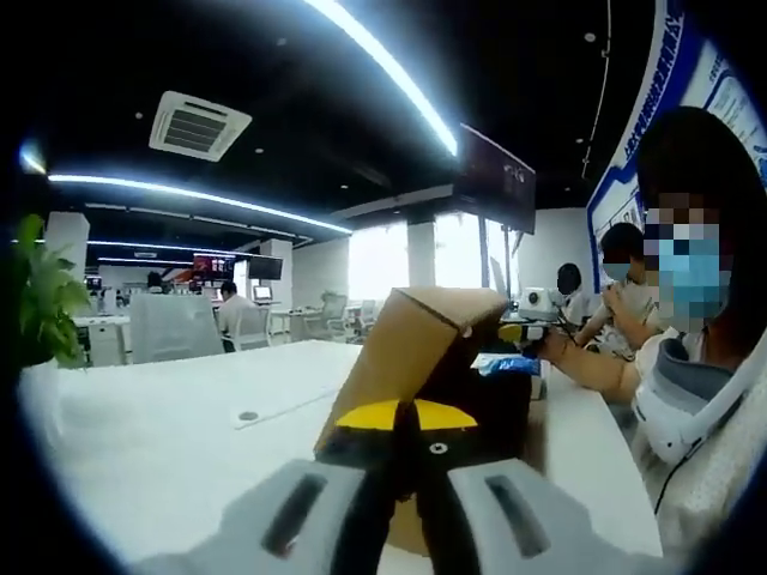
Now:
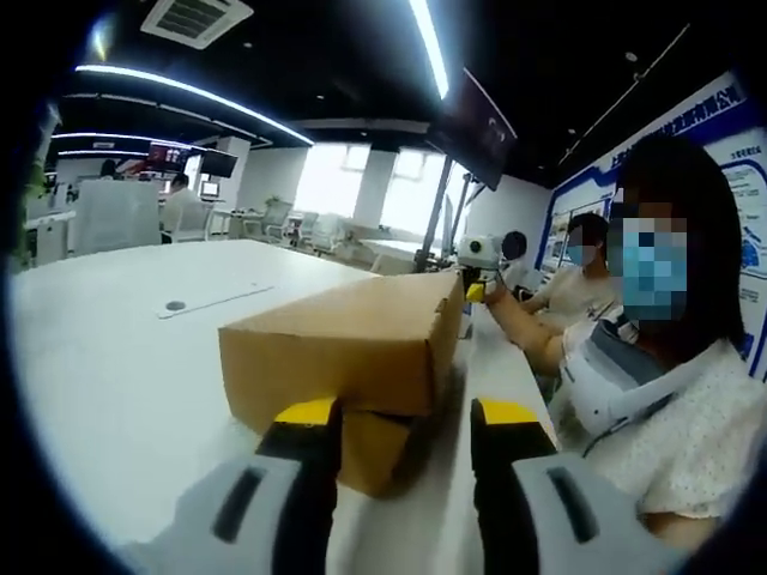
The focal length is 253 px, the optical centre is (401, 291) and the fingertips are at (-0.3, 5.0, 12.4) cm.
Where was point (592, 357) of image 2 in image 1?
[659, 388]
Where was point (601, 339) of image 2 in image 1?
[665, 367]
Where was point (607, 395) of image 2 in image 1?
[677, 425]
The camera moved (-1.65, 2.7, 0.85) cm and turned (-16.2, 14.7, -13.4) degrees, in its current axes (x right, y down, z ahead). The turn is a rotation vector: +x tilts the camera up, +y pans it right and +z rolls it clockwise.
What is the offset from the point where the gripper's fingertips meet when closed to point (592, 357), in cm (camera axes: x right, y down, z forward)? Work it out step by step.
In image 1: (659, 388)
Lens distortion: too large to triangulate
Depth by eye ≈ 23.3 cm
Right of the camera ≈ 23.0 cm
Down from the camera ≈ 8.0 cm
Offset = (right, down, depth) − fingertips = (23.0, 8.0, 23.3) − (-0.3, 5.0, 12.4) = (23.3, 3.0, 10.9) cm
Would closing now pinch that exact spot? no
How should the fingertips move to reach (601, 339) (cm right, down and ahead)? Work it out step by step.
In image 1: (665, 367)
Lens distortion: too large to triangulate
Depth by eye ≈ 22.8 cm
Right of the camera ≈ 23.8 cm
Down from the camera ≈ 5.7 cm
Offset = (right, down, depth) − fingertips = (23.8, 5.7, 22.8) − (-0.3, 5.0, 12.4) = (24.1, 0.7, 10.4) cm
Would closing now pinch that exact spot? no
